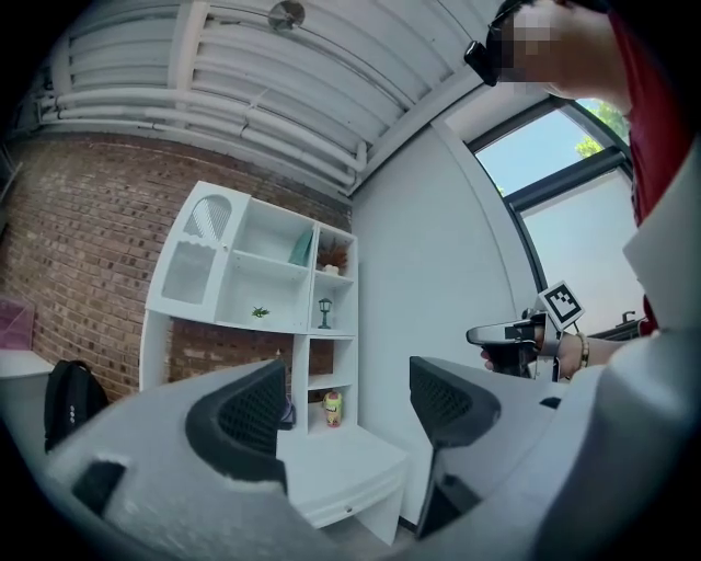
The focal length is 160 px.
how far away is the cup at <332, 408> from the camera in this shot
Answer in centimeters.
71.5 centimeters
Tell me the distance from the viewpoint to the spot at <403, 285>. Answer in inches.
37.9 inches
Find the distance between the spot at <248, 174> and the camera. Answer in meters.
1.096 meters
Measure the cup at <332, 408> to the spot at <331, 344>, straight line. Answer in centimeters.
46.9 centimeters
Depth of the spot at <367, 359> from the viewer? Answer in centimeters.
105.6 centimeters
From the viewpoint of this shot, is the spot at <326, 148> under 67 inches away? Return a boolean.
true
